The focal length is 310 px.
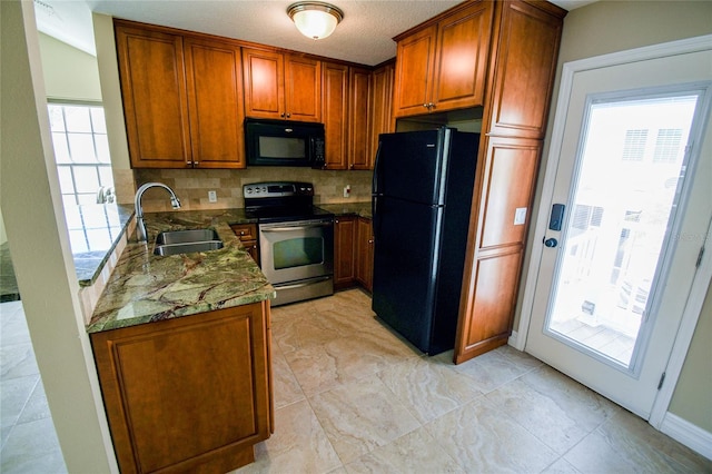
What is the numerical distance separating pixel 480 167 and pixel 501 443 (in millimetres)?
1620

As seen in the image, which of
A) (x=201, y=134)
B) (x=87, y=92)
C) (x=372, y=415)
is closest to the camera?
(x=372, y=415)

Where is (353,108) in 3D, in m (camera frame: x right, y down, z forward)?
(-0.03, -1.40, 3.41)

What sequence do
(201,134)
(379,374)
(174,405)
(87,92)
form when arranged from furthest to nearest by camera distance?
(87,92), (201,134), (379,374), (174,405)

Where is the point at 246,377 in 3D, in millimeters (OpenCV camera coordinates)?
(-493, 633, 1404)

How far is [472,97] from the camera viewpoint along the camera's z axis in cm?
201

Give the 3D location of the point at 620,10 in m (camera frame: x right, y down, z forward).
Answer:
(1.53, -1.31, 1.81)

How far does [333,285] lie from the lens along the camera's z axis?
3.44 meters

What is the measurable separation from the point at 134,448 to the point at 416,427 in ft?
4.46

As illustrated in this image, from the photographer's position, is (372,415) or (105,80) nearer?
(372,415)

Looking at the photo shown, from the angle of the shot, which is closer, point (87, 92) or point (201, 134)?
point (201, 134)

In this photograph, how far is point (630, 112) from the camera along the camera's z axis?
1.85m

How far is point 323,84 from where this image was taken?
320cm

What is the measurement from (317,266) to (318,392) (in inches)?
56.3

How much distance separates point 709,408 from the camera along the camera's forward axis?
1.62 meters

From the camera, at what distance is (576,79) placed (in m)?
2.04

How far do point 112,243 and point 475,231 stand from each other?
2092 millimetres

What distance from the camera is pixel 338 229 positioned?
11.0 ft

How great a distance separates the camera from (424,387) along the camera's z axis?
6.88 ft

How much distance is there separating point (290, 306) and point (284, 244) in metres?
0.66

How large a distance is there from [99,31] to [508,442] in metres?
3.85

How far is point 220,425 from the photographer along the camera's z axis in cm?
141

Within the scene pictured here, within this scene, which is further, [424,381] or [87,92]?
[87,92]
